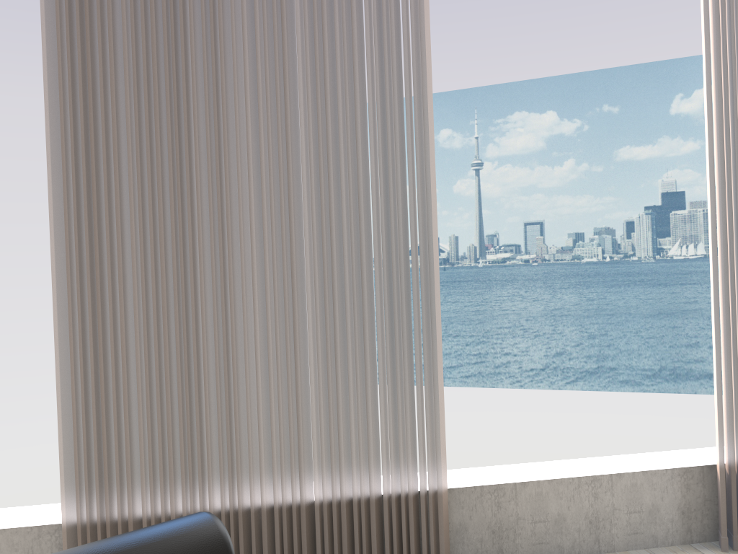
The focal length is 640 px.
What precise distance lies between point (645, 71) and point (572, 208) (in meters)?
6.69

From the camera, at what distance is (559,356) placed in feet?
98.5

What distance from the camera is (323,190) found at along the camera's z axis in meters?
1.89

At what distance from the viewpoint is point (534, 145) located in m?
30.2

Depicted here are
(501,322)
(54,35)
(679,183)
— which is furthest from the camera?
(501,322)

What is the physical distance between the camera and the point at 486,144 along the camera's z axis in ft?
102

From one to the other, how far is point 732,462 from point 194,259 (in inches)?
72.3

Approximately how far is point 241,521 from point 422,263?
36.5 inches

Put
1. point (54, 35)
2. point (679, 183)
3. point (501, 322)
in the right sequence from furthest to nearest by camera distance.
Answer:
1. point (501, 322)
2. point (679, 183)
3. point (54, 35)

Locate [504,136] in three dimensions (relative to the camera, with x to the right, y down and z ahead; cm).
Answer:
(650, -675, 3076)

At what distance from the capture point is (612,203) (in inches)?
1143

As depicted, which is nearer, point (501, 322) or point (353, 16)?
point (353, 16)

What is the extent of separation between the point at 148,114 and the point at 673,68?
101 ft

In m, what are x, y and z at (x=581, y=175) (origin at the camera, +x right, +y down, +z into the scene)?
(9.80, -4.67, 29.50)

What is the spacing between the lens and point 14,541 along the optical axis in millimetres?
1847

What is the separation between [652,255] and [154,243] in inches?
1172

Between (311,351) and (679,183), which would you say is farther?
(679,183)

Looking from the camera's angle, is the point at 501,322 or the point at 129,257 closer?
the point at 129,257

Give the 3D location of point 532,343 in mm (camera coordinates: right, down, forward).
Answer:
(7815, 3177, 30462)

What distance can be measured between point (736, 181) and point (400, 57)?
1.17 m

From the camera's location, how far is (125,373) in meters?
1.81

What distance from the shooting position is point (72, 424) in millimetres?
1821

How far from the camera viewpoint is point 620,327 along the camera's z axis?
29.0 m
